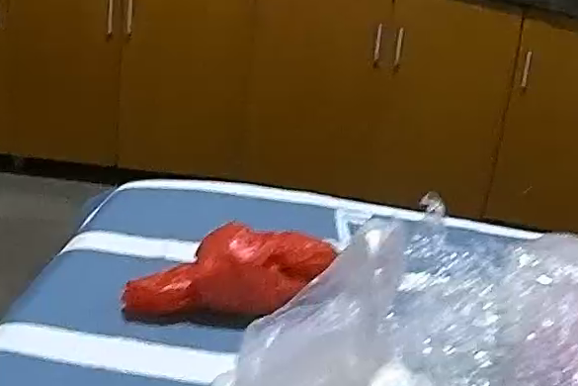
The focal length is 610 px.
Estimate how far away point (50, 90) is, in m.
1.77
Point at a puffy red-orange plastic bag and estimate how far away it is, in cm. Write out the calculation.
Position in the image: (241, 271)
Edge pixels: (228, 224), (229, 315)
Apparent size = √((229 - 228)² + (315 - 224)²) = 91 px
Physical size ≈ 5.5 cm
Depth = focal length · physical size / apparent size = 610 · 5.5 / 91 = 36.9 cm
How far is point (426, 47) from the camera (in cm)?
151.7
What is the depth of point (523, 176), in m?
1.63
